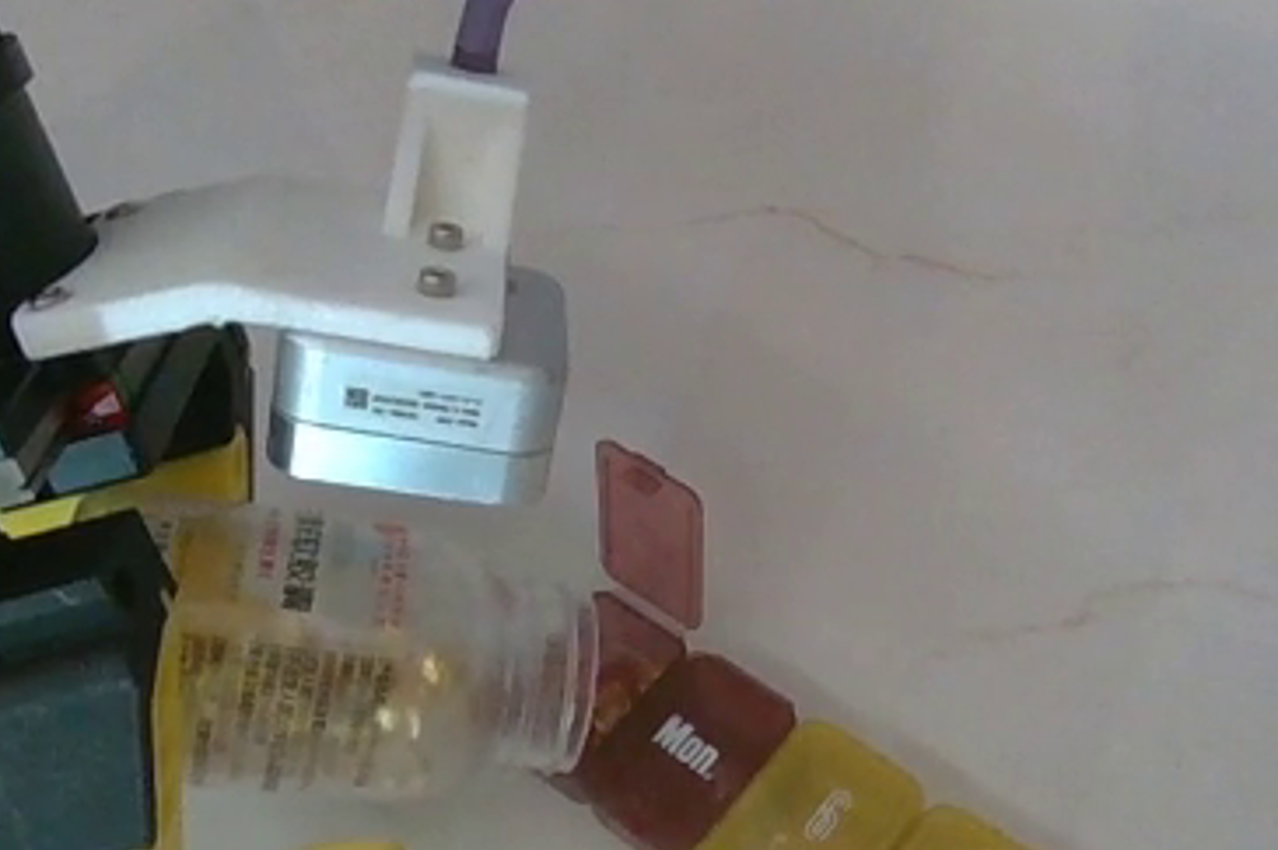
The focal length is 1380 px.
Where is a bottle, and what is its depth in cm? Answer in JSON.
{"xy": [362, 659], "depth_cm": 23.3}
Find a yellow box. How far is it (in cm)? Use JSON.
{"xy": [828, 809], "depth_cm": 25.2}
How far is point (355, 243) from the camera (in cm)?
20.6
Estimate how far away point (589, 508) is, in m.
0.340
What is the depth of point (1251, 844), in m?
0.259
